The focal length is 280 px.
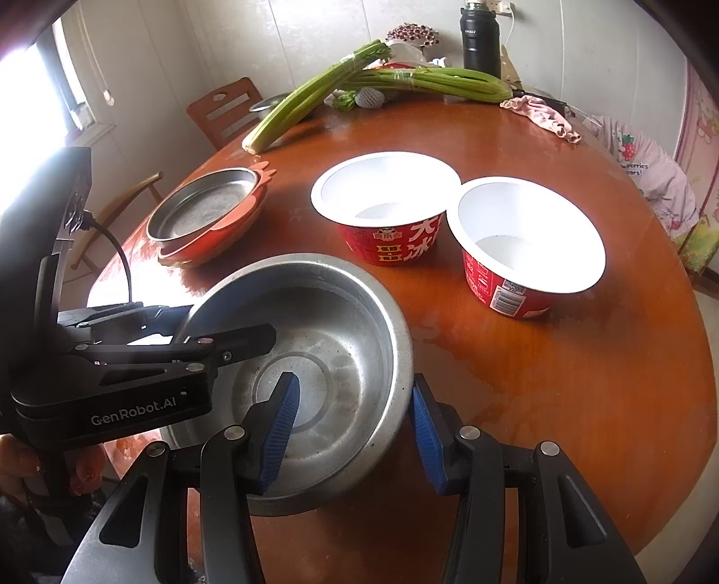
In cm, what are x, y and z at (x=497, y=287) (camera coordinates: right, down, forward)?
(8.1, -1.2, 14.3)

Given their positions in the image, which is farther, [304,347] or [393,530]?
[304,347]

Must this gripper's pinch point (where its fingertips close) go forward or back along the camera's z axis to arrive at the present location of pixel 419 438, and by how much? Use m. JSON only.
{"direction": "back", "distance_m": 0.037}

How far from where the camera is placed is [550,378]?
0.446 feet

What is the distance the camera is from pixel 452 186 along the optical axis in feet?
0.57

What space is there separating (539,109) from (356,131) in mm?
376

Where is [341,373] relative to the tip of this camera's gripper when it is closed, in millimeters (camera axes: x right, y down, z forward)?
(-9, 2, 28)

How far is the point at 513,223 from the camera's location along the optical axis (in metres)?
0.18

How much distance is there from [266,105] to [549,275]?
683 mm

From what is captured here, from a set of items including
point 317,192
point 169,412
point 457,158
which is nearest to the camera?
point 169,412

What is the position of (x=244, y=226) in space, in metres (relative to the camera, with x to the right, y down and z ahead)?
(-0.100, -0.074, 0.230)

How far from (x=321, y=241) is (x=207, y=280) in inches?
4.64

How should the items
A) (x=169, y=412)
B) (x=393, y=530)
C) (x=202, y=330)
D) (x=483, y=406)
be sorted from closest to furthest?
(x=169, y=412), (x=393, y=530), (x=483, y=406), (x=202, y=330)

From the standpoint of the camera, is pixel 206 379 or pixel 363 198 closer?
pixel 206 379

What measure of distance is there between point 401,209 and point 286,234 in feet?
0.36

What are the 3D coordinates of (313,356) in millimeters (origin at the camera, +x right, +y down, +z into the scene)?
(-25, 30, 167)

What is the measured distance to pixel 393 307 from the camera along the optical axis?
0.13m

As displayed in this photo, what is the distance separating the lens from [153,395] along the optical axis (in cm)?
7.2

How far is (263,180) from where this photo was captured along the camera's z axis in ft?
0.78

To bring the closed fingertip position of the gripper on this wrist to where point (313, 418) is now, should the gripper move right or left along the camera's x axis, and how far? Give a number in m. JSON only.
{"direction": "left", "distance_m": 0.024}

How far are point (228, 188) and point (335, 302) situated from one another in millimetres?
244

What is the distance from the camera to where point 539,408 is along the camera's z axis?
0.419ft

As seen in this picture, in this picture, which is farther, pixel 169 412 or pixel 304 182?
pixel 304 182

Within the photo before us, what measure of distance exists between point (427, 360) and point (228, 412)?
0.420ft

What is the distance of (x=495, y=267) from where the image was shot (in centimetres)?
12.6

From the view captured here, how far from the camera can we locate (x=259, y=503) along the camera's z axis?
85 millimetres

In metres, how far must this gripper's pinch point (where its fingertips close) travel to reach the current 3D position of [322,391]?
0.03
